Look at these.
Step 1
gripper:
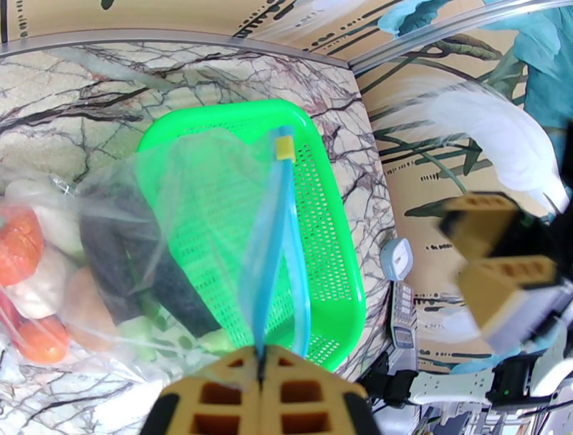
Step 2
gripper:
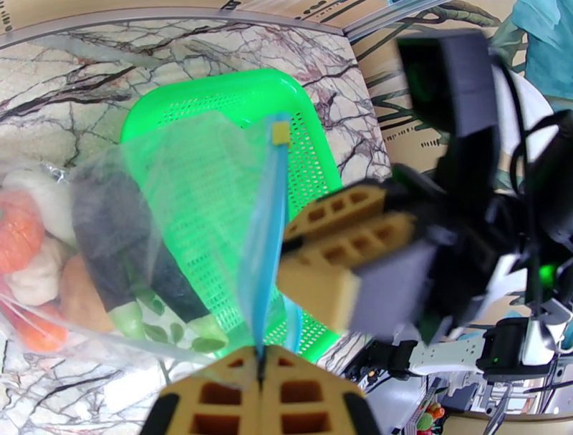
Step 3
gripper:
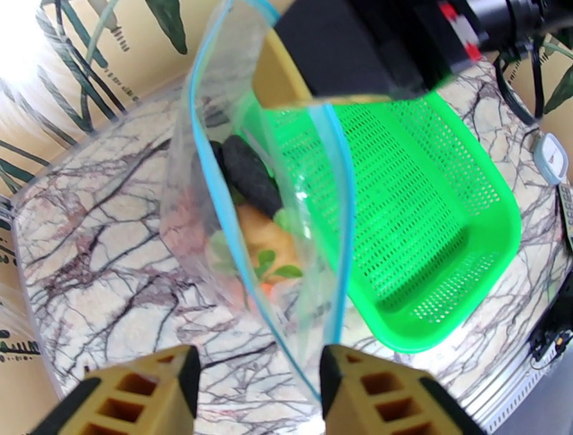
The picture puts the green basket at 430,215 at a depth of 390mm.
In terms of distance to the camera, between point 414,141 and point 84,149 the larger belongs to point 84,149.
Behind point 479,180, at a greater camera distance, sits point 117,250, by 106mm.
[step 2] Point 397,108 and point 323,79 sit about 236mm from each other.
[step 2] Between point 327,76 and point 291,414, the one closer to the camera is point 291,414.
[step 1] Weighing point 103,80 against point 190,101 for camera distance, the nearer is point 103,80.
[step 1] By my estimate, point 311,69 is 612mm from the camera.
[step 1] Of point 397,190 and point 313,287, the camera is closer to point 313,287.
